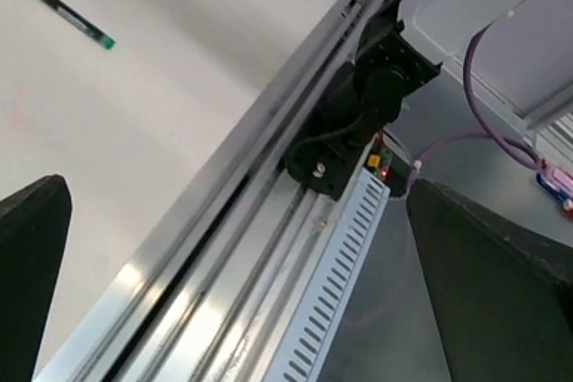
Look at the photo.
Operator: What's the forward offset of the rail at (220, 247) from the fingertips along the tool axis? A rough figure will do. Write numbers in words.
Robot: fifteen centimetres
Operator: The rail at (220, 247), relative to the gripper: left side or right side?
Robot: left
